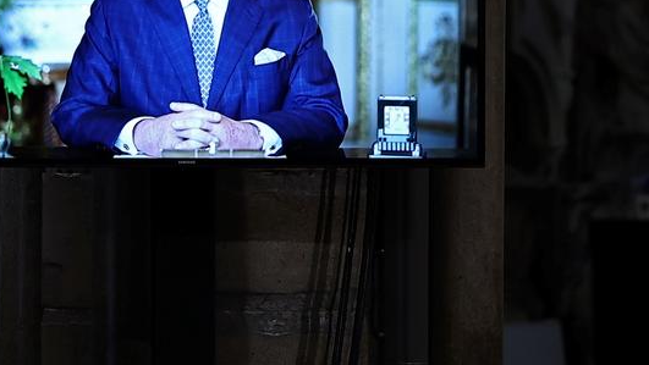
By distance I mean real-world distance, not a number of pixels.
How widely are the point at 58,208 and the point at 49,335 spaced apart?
36 centimetres

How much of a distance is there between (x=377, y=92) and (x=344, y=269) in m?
0.91

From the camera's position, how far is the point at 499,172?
591 inches

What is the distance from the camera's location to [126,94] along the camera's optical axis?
1382cm

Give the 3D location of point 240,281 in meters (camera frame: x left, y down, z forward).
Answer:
(0.23, 0.27, 14.79)

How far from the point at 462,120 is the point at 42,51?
1.26 m

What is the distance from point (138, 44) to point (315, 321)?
1.24 m

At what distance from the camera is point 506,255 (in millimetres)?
30282

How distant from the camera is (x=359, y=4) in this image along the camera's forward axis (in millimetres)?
14011

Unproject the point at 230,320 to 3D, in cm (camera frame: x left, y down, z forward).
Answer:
(25, 37, 1479)

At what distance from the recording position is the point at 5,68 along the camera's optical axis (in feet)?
47.6

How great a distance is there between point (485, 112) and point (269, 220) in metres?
0.67

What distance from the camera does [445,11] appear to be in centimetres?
1401

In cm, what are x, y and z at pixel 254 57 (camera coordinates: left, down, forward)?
(17, -31, 1382)

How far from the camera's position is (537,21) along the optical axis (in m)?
30.4

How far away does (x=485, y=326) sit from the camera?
15.1 m

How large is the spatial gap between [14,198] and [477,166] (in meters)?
2.97

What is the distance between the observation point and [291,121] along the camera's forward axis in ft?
45.0
